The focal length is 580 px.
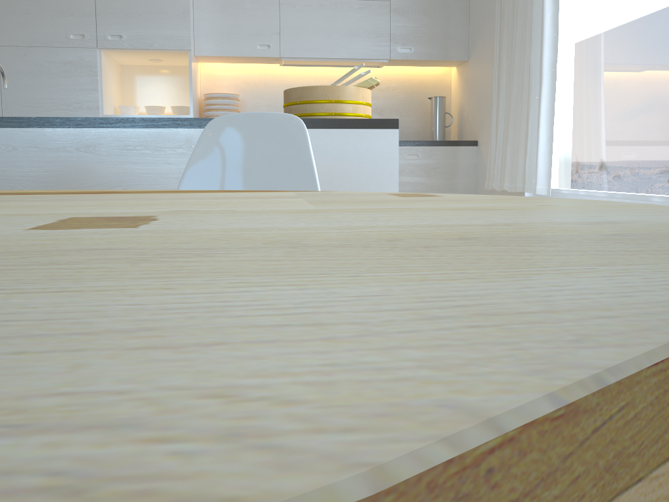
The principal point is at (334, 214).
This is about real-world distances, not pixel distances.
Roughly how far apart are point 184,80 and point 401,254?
176 inches

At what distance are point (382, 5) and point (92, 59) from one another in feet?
6.69

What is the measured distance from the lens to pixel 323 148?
222 cm

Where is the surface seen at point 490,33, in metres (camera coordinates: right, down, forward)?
(1.06, -1.22, 3.90)

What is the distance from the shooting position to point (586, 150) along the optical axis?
2.96 m

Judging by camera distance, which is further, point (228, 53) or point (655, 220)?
point (228, 53)

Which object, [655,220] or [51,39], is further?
[51,39]

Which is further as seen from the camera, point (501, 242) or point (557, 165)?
point (557, 165)

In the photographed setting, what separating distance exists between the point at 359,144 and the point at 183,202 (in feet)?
5.47

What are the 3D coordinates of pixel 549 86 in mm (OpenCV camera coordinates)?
(1127, -672, 3038)

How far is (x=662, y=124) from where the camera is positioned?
7.86 ft

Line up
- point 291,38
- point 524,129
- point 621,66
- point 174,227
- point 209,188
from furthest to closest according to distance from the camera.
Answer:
point 291,38 → point 524,129 → point 621,66 → point 209,188 → point 174,227

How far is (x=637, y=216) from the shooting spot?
16.2 inches

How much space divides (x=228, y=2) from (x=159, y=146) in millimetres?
2277

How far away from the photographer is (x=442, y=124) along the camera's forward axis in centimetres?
447

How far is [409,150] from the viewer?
4104mm

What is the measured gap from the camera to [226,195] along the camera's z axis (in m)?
0.77

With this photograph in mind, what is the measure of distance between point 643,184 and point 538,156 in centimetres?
63

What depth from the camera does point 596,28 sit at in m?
2.85

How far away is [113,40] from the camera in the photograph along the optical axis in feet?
12.4

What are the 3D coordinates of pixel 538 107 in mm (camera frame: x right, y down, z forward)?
(1101, -579, 3129)

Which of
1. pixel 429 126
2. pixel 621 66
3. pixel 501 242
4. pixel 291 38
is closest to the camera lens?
pixel 501 242

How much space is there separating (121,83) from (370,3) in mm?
1947
